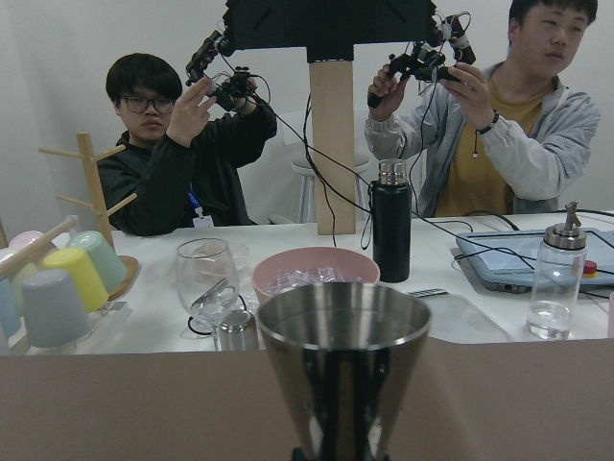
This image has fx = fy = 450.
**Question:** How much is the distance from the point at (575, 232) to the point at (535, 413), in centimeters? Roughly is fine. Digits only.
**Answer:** 31

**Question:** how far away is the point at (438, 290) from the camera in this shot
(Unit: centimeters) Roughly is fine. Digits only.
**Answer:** 75

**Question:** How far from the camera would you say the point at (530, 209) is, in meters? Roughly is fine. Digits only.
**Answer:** 1.19

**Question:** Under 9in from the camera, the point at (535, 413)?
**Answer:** No

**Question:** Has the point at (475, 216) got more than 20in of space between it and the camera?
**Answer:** Yes

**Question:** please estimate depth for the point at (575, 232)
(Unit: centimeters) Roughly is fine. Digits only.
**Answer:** 60

